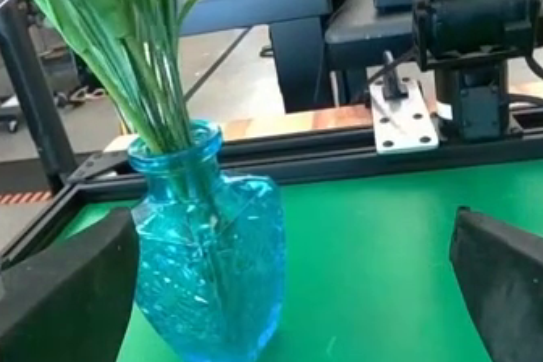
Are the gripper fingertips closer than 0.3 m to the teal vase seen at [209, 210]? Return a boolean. true
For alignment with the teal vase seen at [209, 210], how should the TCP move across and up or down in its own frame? 0.030 m to the left; 0.056 m down
